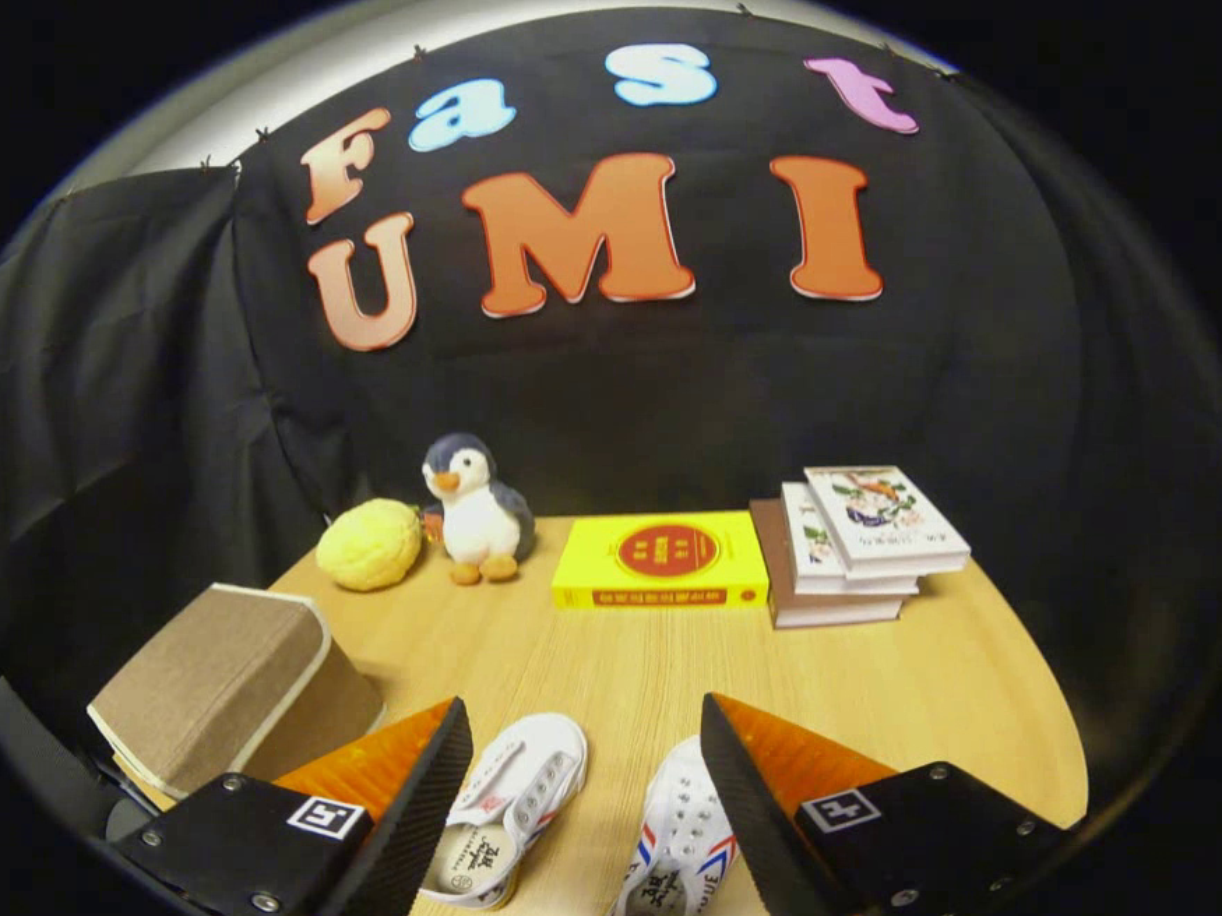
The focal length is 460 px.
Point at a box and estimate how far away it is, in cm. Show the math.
Location: (645, 560)
Opposite edges: (560, 560), (762, 559)
Apparent span = sqrt((762 - 560)^2 + (560 - 559)^2) = 202 px
Actual span ≈ 26.6 cm
Distance = focal length * actual span / apparent span = 460 * 26.6 / 202 = 60.6 cm
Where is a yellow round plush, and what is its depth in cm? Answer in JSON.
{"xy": [366, 553], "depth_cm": 63.0}
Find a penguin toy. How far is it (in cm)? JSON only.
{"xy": [490, 529], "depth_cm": 64.8}
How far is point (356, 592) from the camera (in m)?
0.680
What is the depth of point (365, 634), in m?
0.579
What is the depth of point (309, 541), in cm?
109.3
